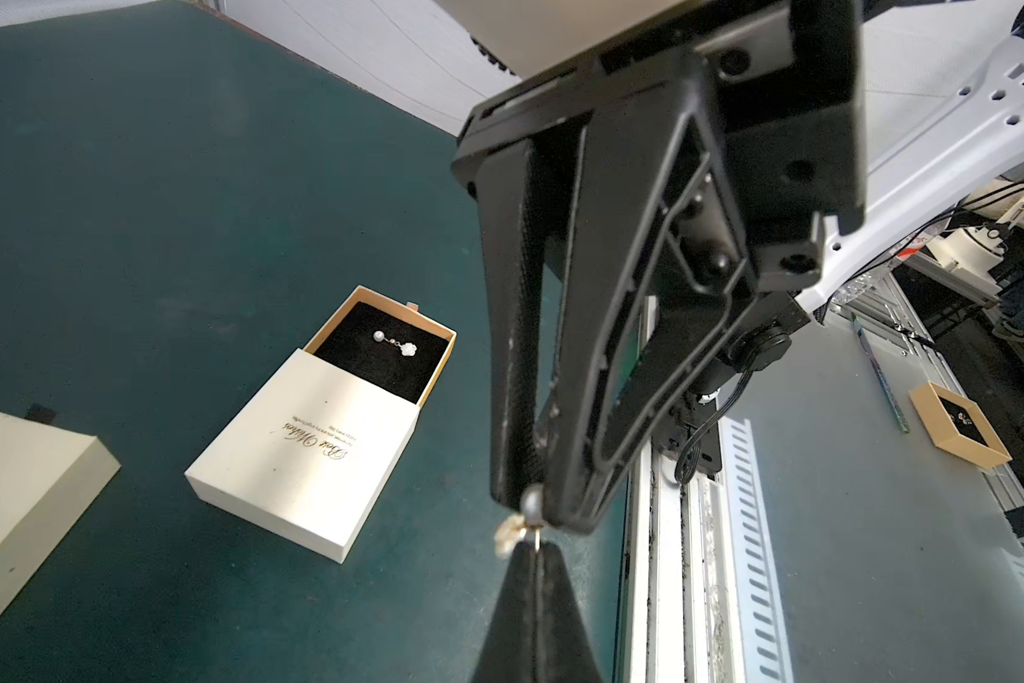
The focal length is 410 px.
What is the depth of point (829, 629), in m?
0.327
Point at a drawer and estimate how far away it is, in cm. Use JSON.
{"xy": [442, 356], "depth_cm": 32.8}
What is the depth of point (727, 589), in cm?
31.7
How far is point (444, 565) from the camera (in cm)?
26.1
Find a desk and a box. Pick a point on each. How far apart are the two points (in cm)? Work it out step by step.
Desk: at (147, 172), depth ≈ 35.8 cm
Box: at (310, 451), depth ≈ 23.9 cm
Gap across the image ≈ 28.7 cm
Depth gap = 35.8 - 23.9 = 11.9 cm
Straight-line distance = √(gap across the image² + depth gap²) = √(28.7² + 11.9²) = 31.1 cm
